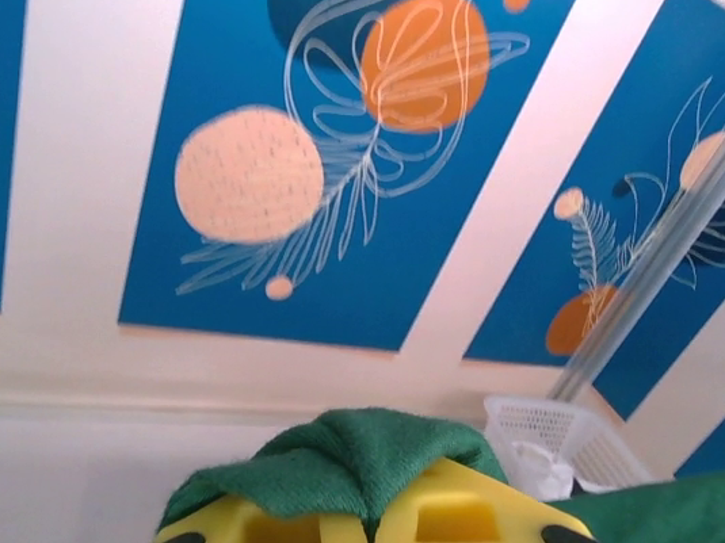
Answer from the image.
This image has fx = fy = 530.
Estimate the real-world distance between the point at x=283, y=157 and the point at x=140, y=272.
22.2cm.
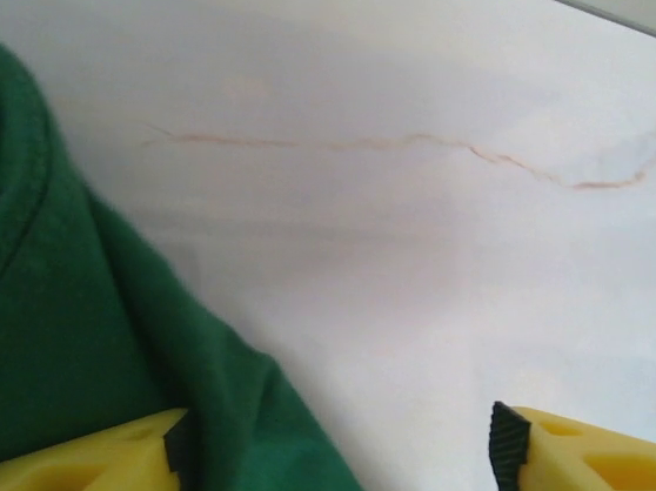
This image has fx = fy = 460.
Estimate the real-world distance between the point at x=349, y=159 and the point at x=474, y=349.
6.9cm.
